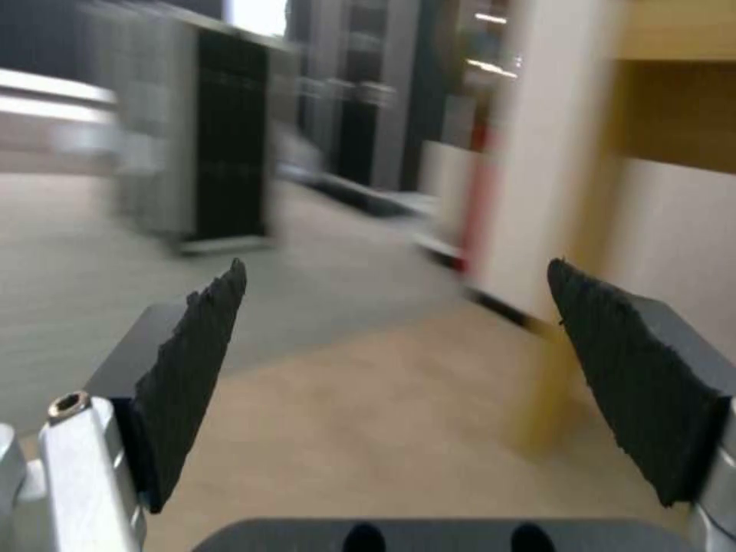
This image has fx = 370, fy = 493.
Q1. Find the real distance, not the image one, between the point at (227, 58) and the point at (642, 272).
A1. Best guess: 1.60 meters.

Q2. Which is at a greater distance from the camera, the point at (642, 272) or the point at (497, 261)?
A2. The point at (497, 261) is further.

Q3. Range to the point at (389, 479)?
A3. Around 0.77 meters.

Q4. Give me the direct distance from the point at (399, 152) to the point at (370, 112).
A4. It comes to 0.28 meters.

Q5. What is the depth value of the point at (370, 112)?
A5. It's about 2.50 meters away.

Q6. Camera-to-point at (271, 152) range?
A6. It's 1.67 meters away.

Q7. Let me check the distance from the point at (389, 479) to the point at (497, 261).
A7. Somewhere around 0.99 meters.

